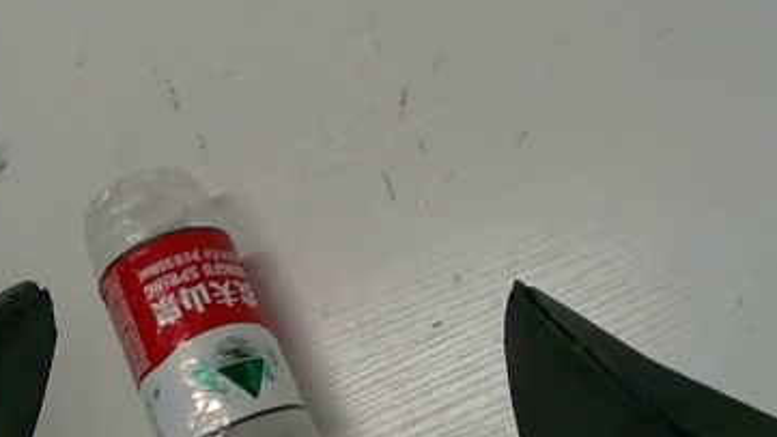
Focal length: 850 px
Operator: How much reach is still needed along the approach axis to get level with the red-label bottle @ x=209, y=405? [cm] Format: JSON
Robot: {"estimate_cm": 7.0}
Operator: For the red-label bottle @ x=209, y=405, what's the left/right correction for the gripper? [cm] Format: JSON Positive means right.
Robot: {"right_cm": -3.5}
